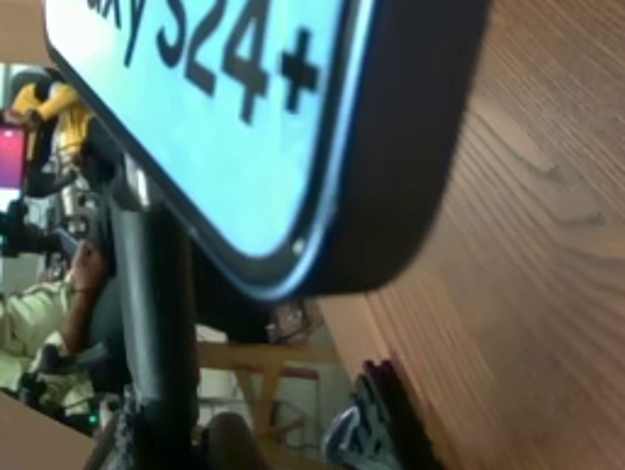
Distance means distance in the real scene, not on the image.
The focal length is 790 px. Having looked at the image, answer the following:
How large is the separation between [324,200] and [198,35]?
0.71 inches

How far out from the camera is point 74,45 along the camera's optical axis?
83mm

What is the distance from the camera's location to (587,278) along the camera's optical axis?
0.395 metres

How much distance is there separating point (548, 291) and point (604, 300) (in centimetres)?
3.7

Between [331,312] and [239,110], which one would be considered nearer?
[239,110]

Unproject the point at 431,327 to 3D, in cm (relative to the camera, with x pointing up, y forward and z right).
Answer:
(-5.7, 51.8, 7.2)

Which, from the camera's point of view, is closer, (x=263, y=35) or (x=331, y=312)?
(x=263, y=35)

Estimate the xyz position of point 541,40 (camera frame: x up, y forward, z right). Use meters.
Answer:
(0.103, 0.427, 0.119)

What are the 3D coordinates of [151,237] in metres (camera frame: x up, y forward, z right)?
(0.000, 0.083, -0.017)

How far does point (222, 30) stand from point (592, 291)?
14.53 inches

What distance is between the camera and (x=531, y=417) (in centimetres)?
43.0

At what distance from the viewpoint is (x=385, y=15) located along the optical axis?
3.9cm

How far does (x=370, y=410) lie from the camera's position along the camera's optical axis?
544mm

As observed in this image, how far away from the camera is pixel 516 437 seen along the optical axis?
440 millimetres

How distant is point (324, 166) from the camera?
4.1cm

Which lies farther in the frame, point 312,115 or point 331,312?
point 331,312

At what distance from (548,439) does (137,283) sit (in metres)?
0.371

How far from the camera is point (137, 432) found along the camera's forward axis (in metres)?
0.083

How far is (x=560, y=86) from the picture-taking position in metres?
0.413

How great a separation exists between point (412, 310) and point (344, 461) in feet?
0.376
